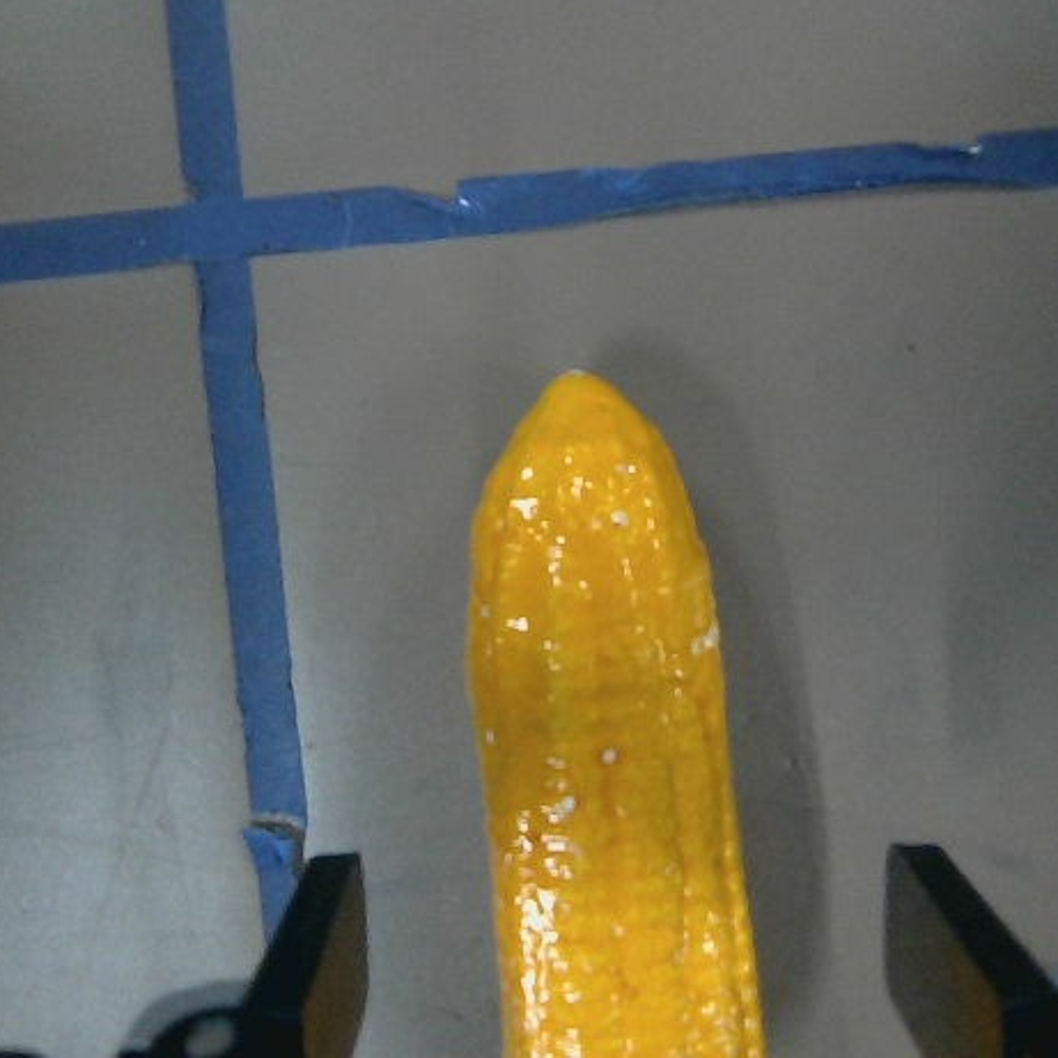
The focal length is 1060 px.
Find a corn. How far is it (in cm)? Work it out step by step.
Location: (607, 714)
Edges: (475, 732), (727, 709)
Apparent size = √((727 − 475)² + (732 − 709)²) = 253 px
Actual size ≈ 3.9 cm
Depth = focal length × actual size / apparent size = 1060 × 3.9 / 253 = 16.3 cm
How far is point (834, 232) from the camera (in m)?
0.182
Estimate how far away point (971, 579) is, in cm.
18.6
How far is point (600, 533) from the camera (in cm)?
15.6
